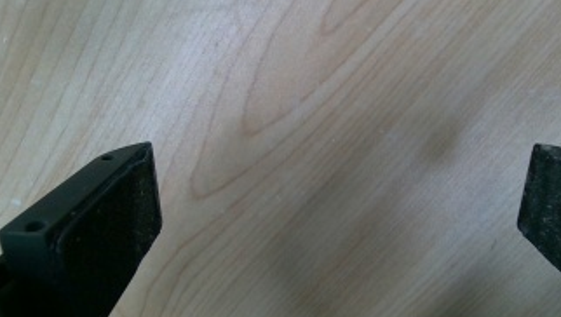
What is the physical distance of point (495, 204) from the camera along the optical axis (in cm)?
12.0

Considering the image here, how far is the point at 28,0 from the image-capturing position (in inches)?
4.85

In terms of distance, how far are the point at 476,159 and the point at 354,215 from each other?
0.142 feet

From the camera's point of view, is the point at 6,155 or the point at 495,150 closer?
the point at 495,150

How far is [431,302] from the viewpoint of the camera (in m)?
0.131

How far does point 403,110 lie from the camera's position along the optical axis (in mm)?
117

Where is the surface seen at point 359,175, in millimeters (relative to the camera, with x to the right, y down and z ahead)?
(26, 5, 123)

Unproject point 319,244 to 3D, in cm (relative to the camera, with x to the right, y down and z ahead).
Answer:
(1.4, 3.0, 13.1)

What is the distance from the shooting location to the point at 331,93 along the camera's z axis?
0.118m

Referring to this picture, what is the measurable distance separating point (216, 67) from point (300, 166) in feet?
0.137

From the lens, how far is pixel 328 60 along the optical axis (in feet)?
0.381

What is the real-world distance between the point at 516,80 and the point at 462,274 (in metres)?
0.066

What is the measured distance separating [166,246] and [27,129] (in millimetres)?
62

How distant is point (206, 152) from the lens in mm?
128

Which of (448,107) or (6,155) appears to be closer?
(448,107)

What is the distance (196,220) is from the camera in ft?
0.440

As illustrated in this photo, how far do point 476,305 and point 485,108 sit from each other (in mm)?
69

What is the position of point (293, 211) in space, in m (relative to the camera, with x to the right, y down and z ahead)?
(0.005, 0.018, 0.129)

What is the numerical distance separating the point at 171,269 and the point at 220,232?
0.024 meters

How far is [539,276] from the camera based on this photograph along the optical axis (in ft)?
0.407
